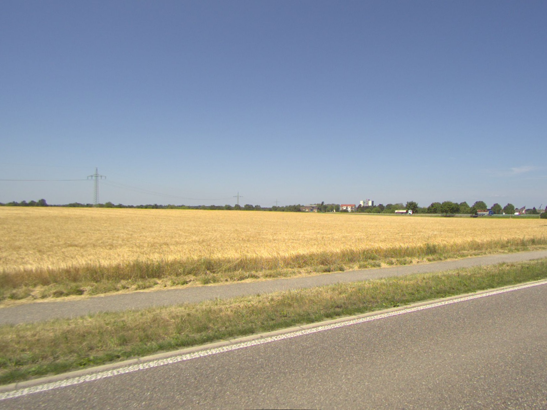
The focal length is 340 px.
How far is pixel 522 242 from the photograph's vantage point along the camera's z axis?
2117cm

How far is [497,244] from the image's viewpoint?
61.6 ft

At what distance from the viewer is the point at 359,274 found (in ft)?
33.9

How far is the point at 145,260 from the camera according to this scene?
410 inches

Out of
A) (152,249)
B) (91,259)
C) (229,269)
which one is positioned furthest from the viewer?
(152,249)

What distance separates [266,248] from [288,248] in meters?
0.89

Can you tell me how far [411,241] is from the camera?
16.2m

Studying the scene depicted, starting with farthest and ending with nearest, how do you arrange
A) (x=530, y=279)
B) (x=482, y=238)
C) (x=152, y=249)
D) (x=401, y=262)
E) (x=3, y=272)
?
(x=482, y=238) → (x=401, y=262) → (x=152, y=249) → (x=3, y=272) → (x=530, y=279)

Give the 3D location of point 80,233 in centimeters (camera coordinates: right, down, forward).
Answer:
(-1200, 171, 2130)

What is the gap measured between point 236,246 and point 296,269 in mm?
3139

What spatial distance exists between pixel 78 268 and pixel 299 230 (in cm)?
1931

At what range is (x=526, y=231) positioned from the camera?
22.5 meters

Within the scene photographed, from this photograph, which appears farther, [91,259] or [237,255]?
[237,255]

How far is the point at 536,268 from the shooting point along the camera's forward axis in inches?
338

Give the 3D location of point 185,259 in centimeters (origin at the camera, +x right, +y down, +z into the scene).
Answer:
(-285, 170, 1104)

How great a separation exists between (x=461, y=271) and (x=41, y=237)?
19.6 m

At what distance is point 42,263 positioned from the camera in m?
9.19

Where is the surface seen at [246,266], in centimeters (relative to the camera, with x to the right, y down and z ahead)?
(-96, 210, 1194)

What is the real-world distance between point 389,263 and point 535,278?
5771 mm

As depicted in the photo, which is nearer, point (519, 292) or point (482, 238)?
point (519, 292)

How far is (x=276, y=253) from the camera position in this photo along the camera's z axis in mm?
12640

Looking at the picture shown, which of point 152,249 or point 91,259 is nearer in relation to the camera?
point 91,259

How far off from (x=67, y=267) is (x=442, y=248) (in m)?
16.4
